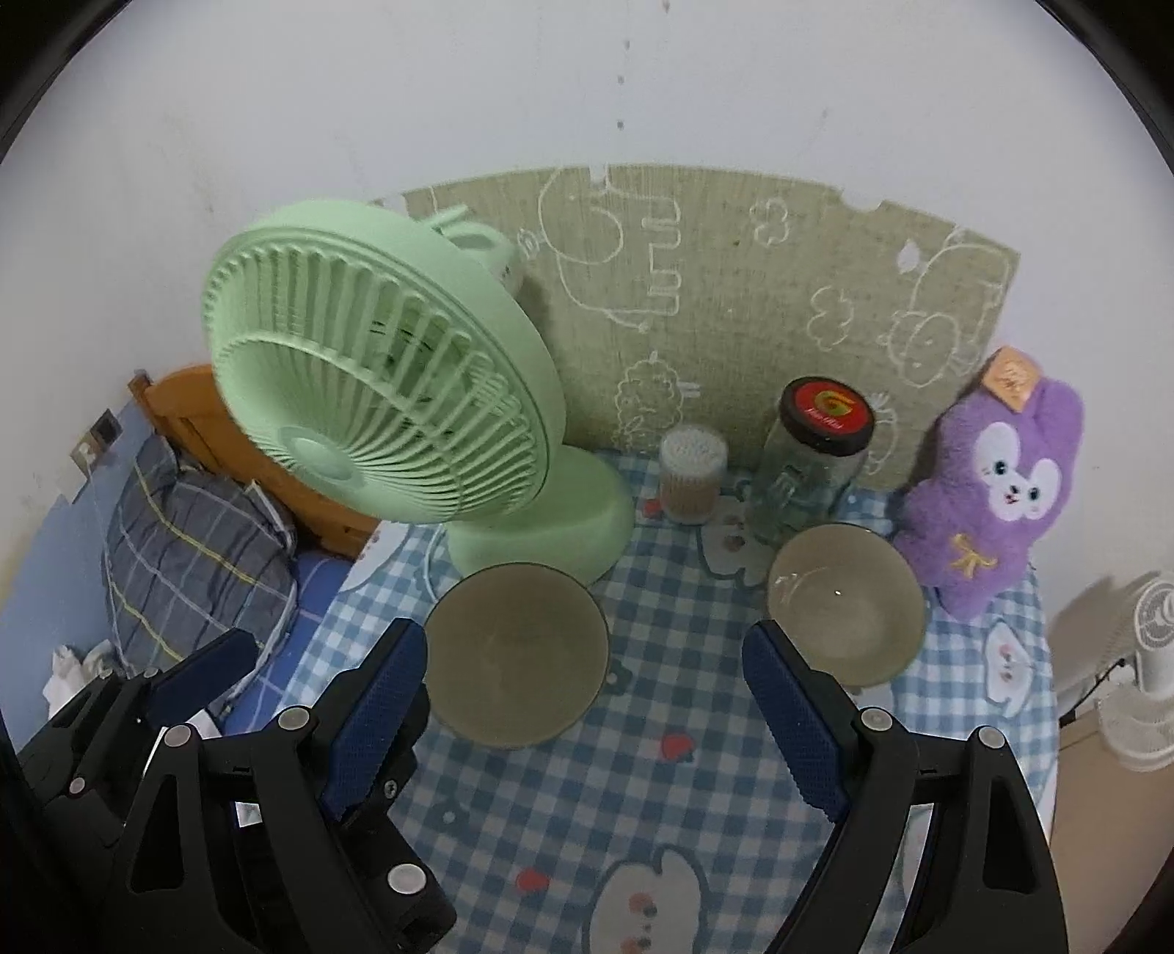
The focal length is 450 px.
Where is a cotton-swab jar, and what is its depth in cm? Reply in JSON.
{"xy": [692, 475], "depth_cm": 34.9}
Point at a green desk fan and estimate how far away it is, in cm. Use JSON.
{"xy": [382, 382], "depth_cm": 14.7}
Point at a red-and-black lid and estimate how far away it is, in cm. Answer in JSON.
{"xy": [829, 414], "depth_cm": 27.1}
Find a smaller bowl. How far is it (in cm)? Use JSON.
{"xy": [846, 604], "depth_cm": 29.6}
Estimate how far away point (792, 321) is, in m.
0.30
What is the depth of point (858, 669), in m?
0.24
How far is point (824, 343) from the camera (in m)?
0.30
